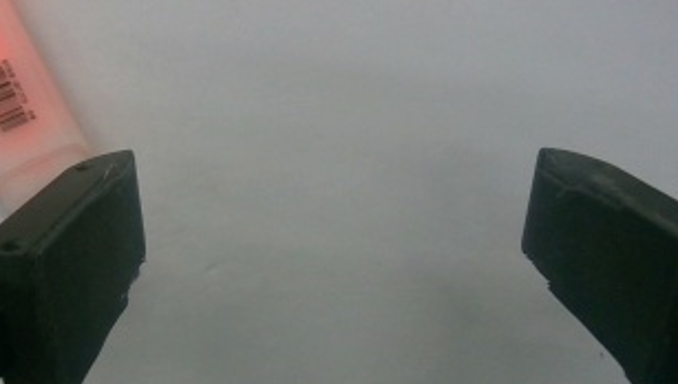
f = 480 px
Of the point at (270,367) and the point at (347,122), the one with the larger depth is the point at (347,122).
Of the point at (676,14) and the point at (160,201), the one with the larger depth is the point at (676,14).
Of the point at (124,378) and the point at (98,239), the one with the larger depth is the point at (124,378).
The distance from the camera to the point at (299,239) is 12.3 cm.
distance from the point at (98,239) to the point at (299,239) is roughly 5.6 cm
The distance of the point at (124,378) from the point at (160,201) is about 4.3 cm.
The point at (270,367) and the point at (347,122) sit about 7.1 cm from each other.
